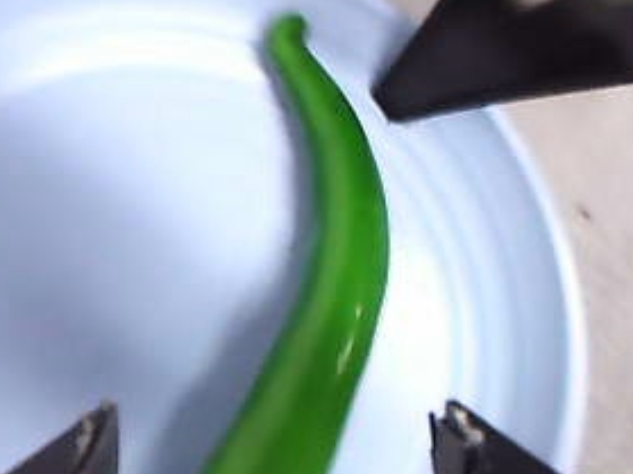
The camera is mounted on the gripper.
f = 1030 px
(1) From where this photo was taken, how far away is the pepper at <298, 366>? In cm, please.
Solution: approx. 25.9 centimetres
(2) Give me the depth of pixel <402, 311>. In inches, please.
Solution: approx. 13.0 inches
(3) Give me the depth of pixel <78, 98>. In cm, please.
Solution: approx. 28.4 centimetres
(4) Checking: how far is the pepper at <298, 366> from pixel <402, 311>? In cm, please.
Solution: approx. 7.9 centimetres
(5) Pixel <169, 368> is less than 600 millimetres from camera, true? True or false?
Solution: true
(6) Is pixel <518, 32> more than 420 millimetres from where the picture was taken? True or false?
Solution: false
